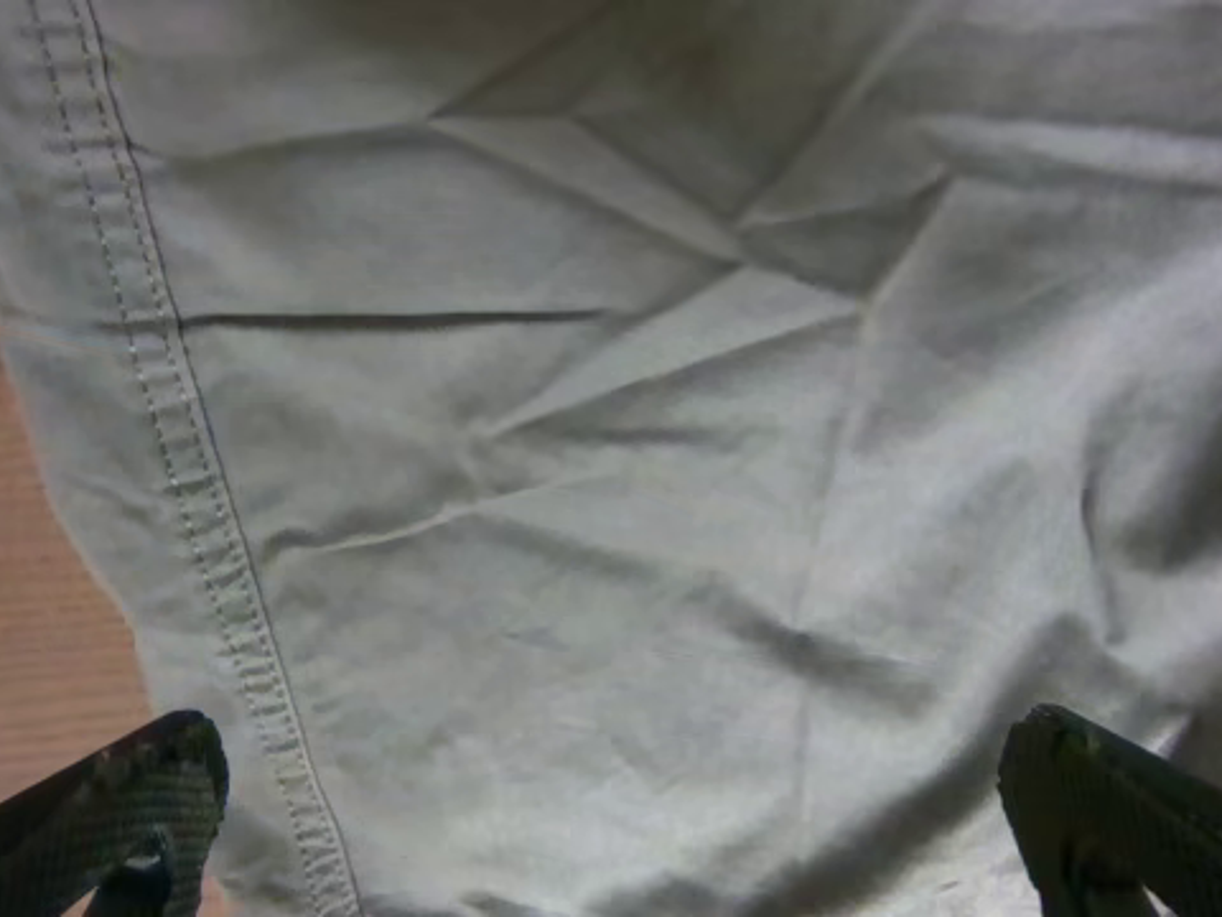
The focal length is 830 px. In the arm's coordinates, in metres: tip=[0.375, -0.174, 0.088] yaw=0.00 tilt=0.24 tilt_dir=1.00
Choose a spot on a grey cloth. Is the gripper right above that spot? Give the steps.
Grey cloth: pixel (716, 390)
Where the gripper would land: (561, 503)
Error right in the image ≈ 0.035 m
Error up in the image ≈ 0.025 m
Image right, in the arm's axes = (cos(yaw), sin(yaw)) = (cos(0.00), sin(0.00)) = (1.000, 0.000)
Image up, in the arm's axes = (-sin(yaw), cos(yaw)) = (0.000, 1.000)
Move = error right × image right + error up × image up = 0.035 × (1.000, 0.000) + 0.025 × (0.000, 1.000) = (0.035, 0.025) m
Goal = tip + move = (0.375, -0.174) + (0.035, 0.025) = (0.410, -0.149) m
Length of the move = √(0.035² + 0.025²) = 0.043 m
Lined up (within 0.02 m)? 0.043 ≥ 0.02, so no
